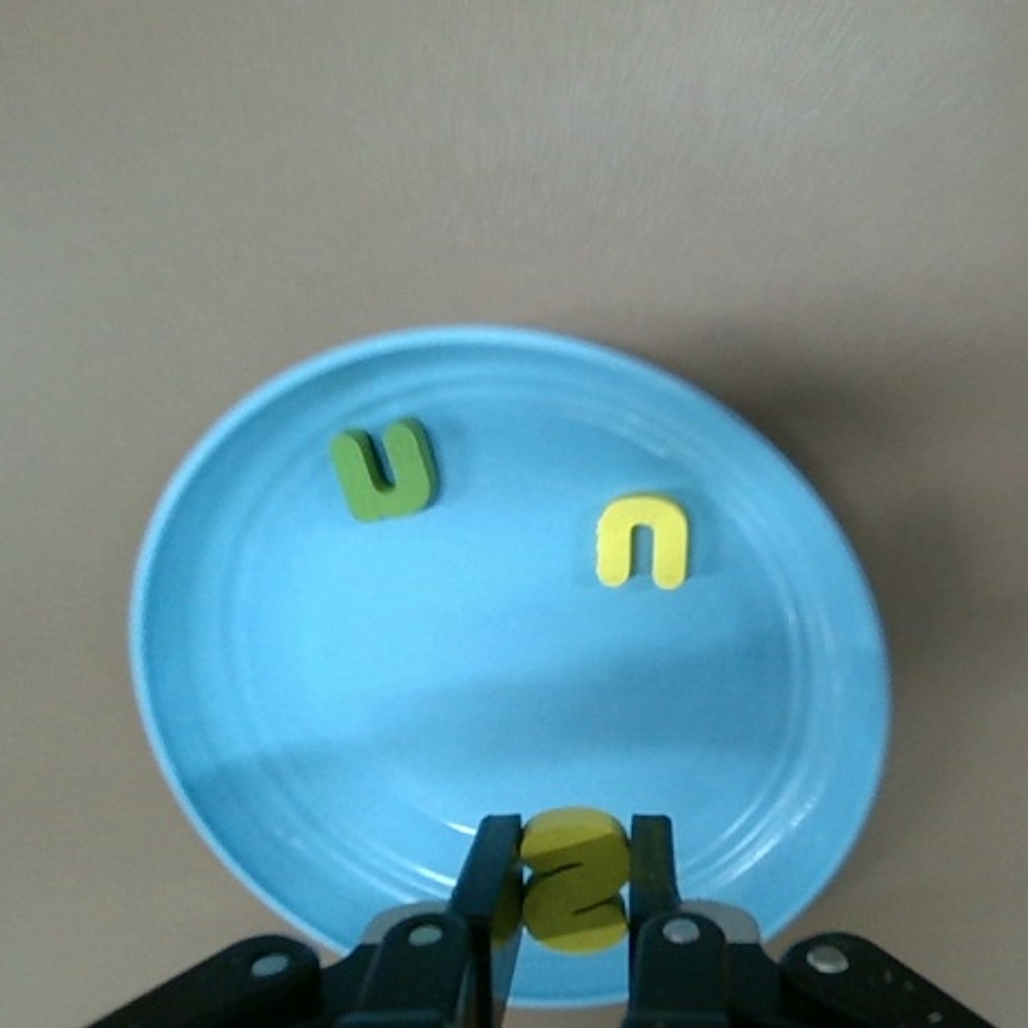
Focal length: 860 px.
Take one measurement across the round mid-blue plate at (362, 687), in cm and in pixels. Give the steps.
Physical span ≈ 19.1 cm
Edge pixels: (131, 648), (877, 621)
Span in pixels = √((877 − 131)² + (648 − 621)²) = 746 px
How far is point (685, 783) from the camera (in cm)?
24.4
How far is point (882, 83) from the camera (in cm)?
18.8
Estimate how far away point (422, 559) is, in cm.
23.1
